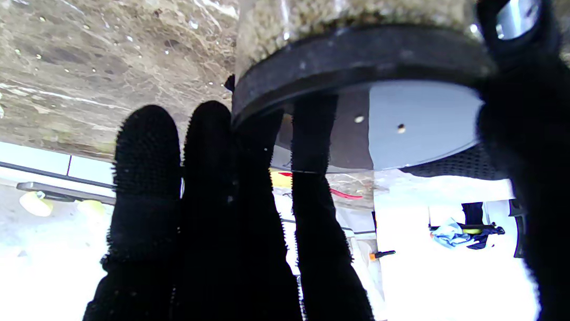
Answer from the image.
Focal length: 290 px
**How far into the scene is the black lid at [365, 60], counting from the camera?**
Roughly 72 millimetres from the viewpoint.

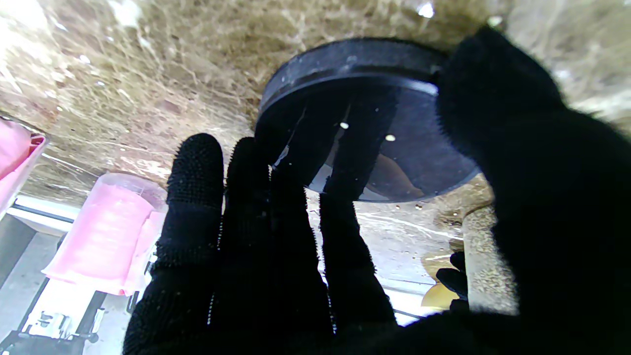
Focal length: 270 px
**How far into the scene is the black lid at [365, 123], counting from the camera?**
Roughly 87 millimetres from the viewpoint.

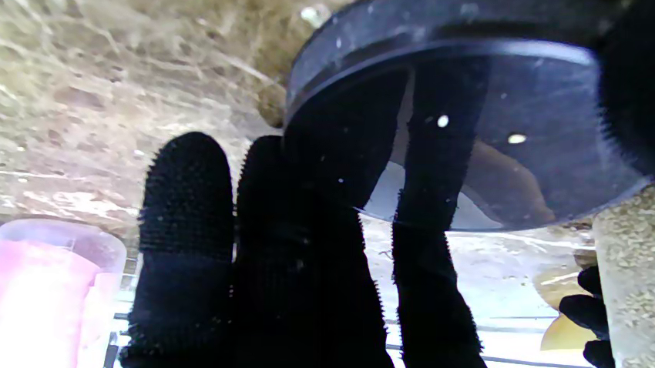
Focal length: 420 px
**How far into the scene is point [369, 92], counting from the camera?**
Roughly 82 millimetres from the viewpoint.

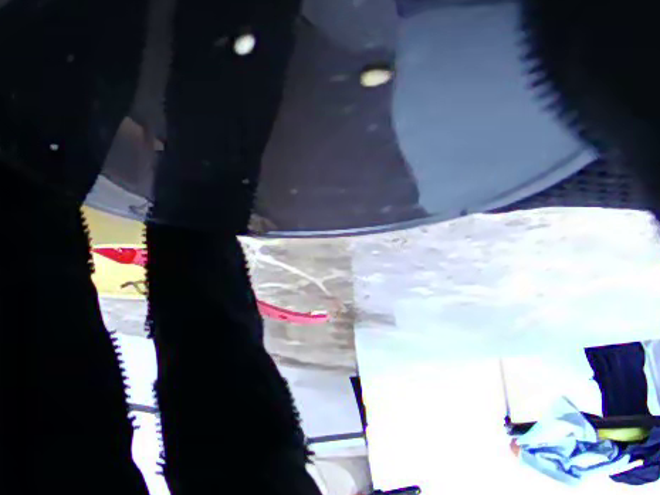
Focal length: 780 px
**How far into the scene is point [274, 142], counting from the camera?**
Roughly 110 millimetres from the viewpoint.

